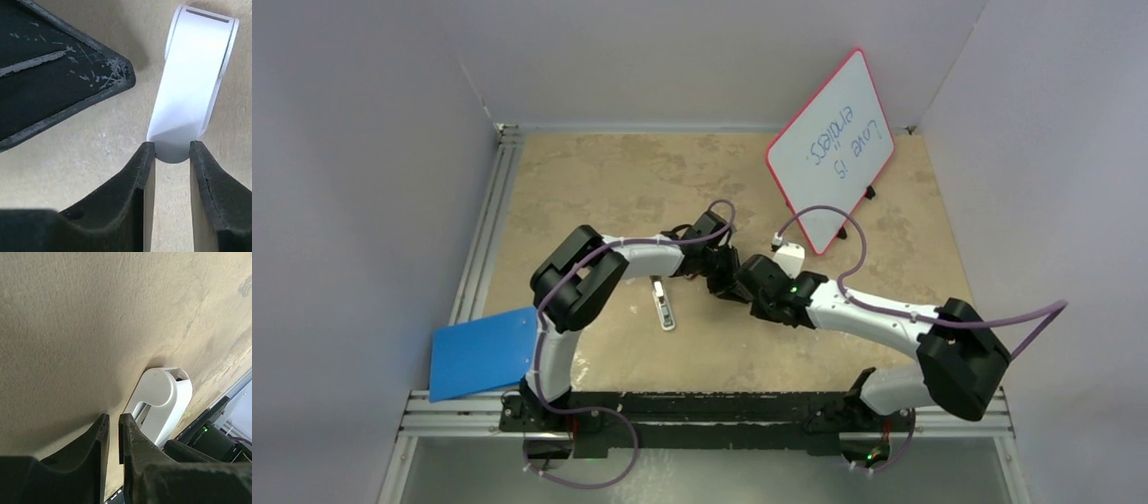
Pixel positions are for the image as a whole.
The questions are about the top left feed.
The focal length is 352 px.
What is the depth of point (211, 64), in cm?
13.9
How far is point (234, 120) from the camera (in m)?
0.178
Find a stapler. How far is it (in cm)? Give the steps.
Position in the image: (190, 87)
Edges: (161, 80), (217, 95)
Span in pixels = √((217 - 161)² + (95 - 80)²) = 58 px
Real span ≈ 2.4 cm
Depth = focal length × real span / span in pixels = 352 × 2.4 / 58 = 14.6 cm
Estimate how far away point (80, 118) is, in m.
0.189
